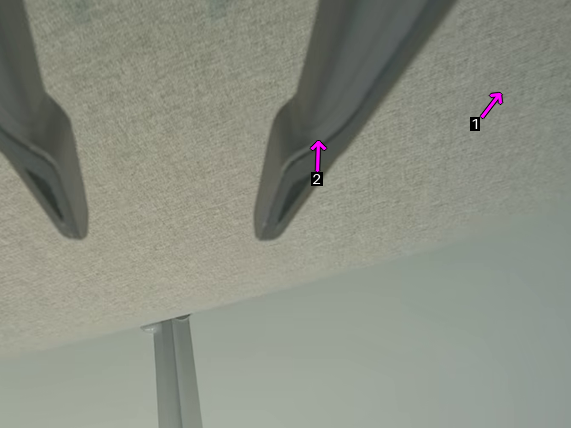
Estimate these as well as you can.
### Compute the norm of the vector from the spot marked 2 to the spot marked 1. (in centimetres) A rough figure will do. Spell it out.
Sixteen centimetres

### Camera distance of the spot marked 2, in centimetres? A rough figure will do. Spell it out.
Eight centimetres

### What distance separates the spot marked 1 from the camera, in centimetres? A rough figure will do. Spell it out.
Twenty-one centimetres

